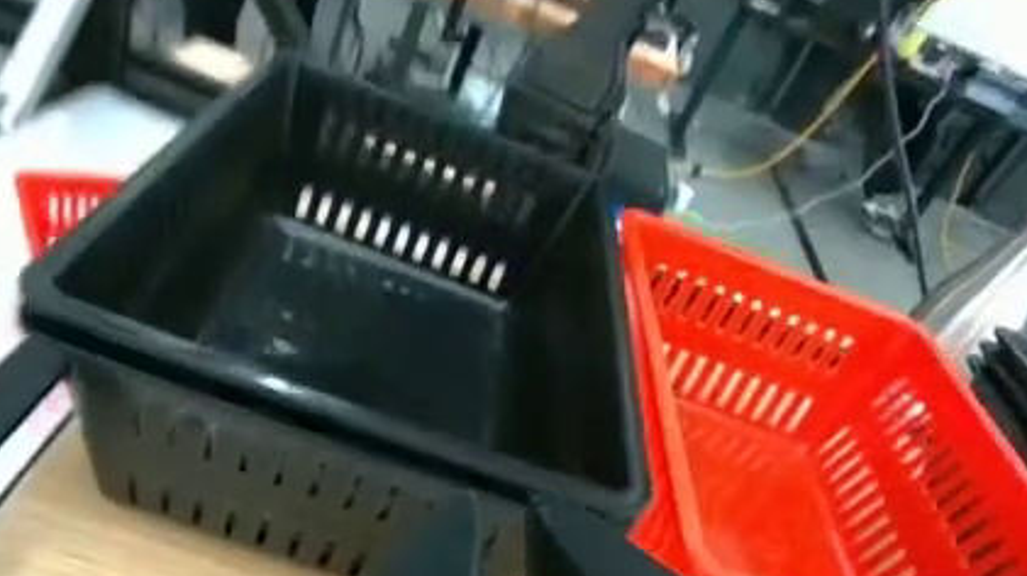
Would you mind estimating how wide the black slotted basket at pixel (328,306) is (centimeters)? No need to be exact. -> 11 cm.
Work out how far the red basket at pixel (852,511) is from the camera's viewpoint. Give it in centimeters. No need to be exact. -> 26 cm.
